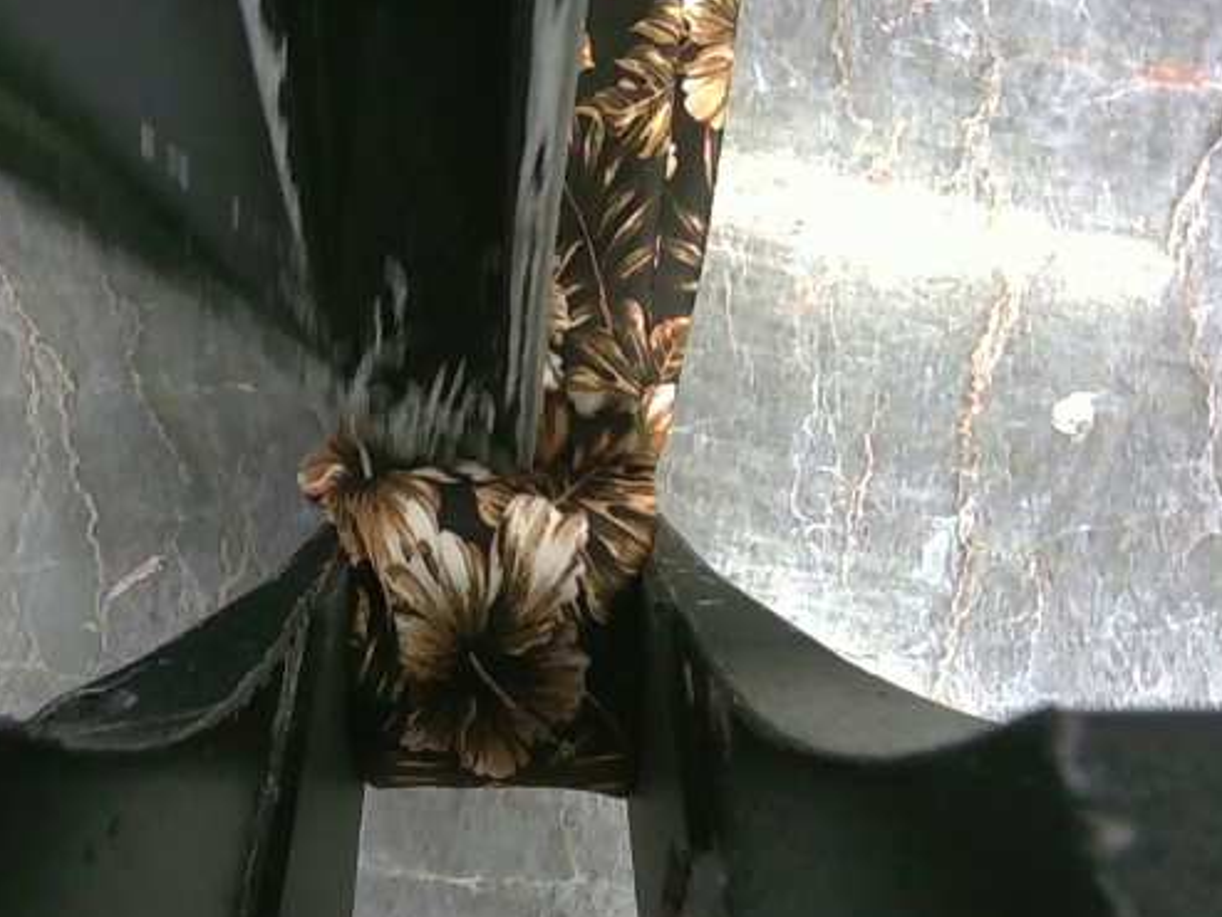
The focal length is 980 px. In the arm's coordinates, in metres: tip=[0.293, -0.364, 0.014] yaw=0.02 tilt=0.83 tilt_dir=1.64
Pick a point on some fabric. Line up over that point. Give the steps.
Fabric: at (499, 605)
Going straight down, the gripper lands at: (499, 519)
Error right in the image ≈ 0.003 m
Error up in the image ≈ -0.003 m
Image right, in the arm's axes = (cos(yaw), sin(yaw)) = (cos(0.02), sin(0.02)) = (1.000, 0.020)
Image up, in the arm's axes = (-sin(yaw), cos(yaw)) = (-0.020, 1.000)
Move = error right × image right + error up × image up = 0.003 × (1.000, 0.020) + (-0.003) × (-0.020, 1.000) = (0.003, -0.003) m
Goal = tip + move = (0.293, -0.364) + (0.003, -0.003) = (0.296, -0.367) m
Distance to move = √(0.003² + (-0.003)²) = 0.004 m
Lined up before the move (within 0.02 m)? 0.004 < 0.02, so yes
